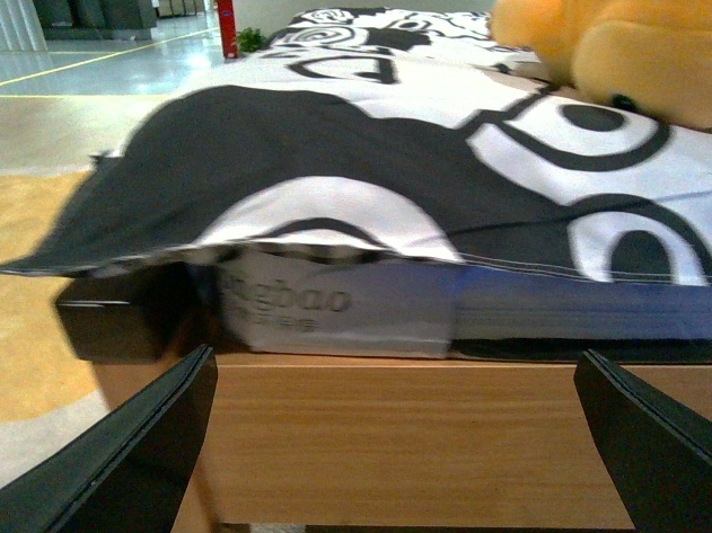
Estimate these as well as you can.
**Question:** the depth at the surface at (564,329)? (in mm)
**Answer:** 239 mm.

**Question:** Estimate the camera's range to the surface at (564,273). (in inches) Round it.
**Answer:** 8 in.

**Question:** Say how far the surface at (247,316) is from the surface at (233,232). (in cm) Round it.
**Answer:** 8 cm.

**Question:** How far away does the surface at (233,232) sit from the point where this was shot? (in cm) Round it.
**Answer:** 18 cm.

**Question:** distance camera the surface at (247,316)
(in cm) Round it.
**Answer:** 24 cm.

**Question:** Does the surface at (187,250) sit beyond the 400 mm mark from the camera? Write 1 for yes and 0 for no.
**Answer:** 0

